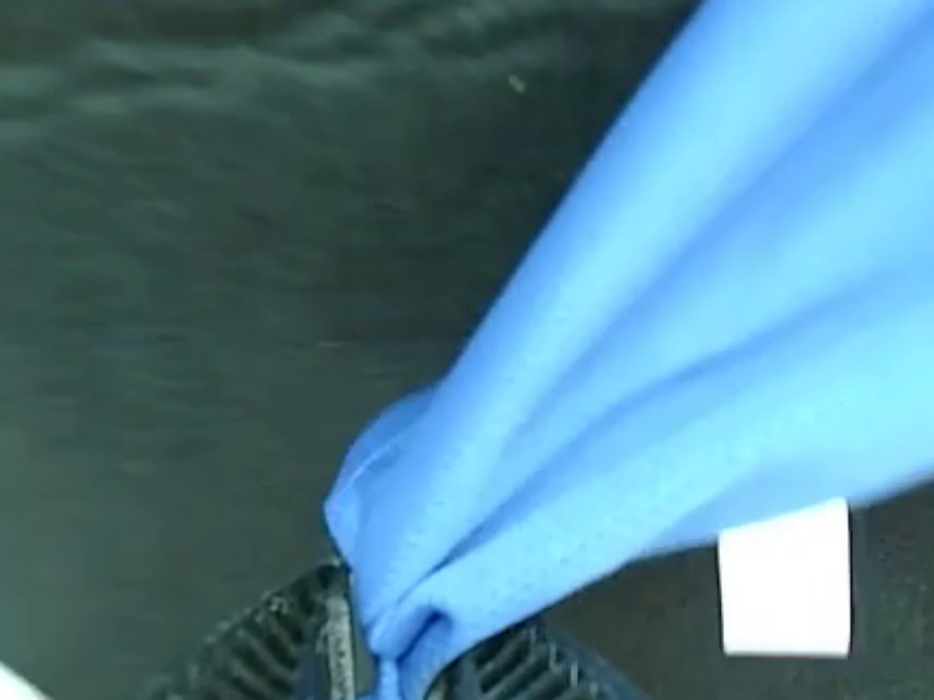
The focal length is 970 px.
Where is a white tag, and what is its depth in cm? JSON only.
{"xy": [784, 580], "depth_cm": 17.0}
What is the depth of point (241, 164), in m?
0.142
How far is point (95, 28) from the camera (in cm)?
13.4
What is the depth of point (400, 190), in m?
0.144
